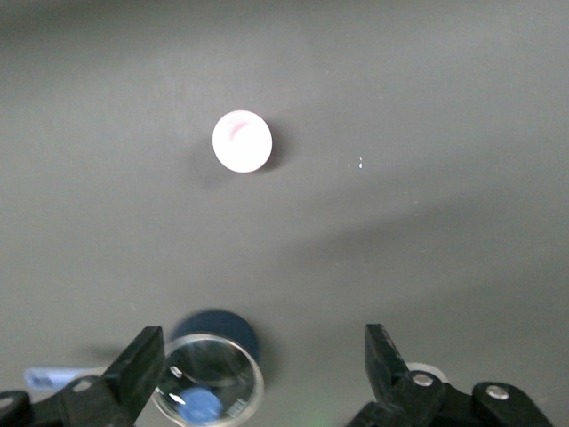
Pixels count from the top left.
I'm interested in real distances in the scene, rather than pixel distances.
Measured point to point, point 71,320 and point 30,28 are 45.2 centimetres apart.
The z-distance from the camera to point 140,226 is 55.0 centimetres.
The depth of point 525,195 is 56.1 centimetres.
